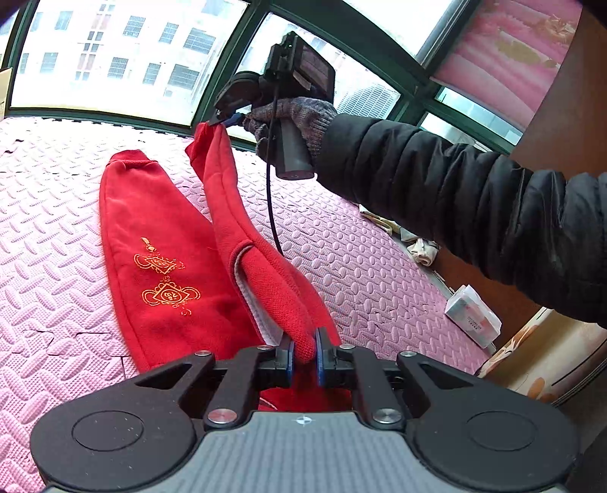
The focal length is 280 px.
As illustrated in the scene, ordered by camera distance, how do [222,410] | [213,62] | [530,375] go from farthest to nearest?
[213,62], [530,375], [222,410]

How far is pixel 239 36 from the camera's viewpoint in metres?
0.488

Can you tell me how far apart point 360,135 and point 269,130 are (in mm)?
102

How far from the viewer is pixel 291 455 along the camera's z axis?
1.86 inches

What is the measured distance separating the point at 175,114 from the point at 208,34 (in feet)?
0.757

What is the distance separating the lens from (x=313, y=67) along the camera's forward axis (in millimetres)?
276

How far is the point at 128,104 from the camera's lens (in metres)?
0.515

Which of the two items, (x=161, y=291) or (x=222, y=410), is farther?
(x=161, y=291)

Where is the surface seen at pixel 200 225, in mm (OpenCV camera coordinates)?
(-132, -52, 336)

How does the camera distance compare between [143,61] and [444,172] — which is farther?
[143,61]

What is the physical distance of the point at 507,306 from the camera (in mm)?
516

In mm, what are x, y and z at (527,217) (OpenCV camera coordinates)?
(184, -41, 177)

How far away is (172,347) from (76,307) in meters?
0.102

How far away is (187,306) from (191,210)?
0.538ft

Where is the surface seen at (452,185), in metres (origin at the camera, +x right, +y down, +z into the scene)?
(0.128, -0.071, 0.214)

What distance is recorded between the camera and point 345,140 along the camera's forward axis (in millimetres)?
250

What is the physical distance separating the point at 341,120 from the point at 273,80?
0.093 metres

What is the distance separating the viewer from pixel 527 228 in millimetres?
178

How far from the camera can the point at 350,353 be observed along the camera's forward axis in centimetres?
10.6

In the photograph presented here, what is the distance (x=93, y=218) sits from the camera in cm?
27.1

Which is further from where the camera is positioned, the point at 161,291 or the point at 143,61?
the point at 143,61

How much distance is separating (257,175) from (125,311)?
1.567ft

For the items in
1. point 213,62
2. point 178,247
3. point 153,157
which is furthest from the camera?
point 213,62
